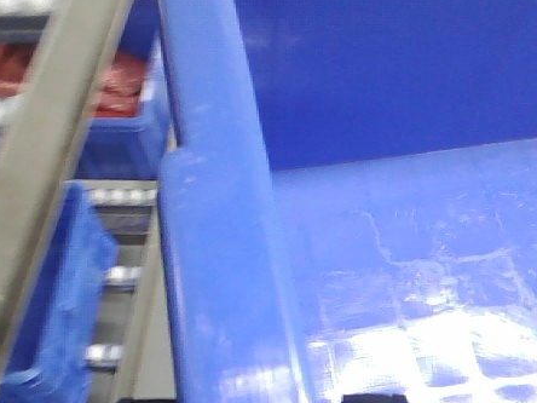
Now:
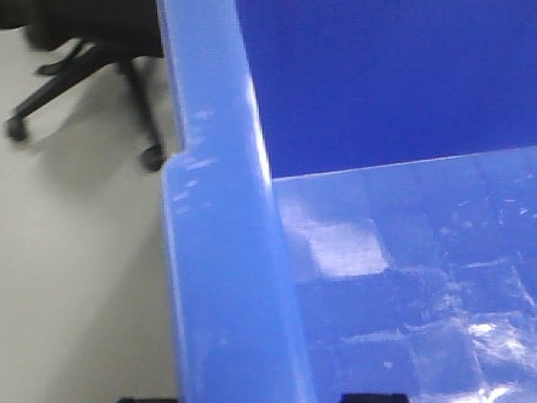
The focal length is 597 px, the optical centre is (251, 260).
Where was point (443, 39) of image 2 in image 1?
[440, 35]
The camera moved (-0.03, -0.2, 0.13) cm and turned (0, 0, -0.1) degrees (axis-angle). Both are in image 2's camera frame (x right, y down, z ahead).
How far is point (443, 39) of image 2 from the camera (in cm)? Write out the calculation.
Match in image 1: (440, 35)
Lens distortion: small
Without the rotation = (440, 35) rotated by (0, 0, 0.1) degrees = (440, 35)
Parallax in y = 35 - 39 = -4 px, too small to triangulate
Depth by eye: about 25.2 cm
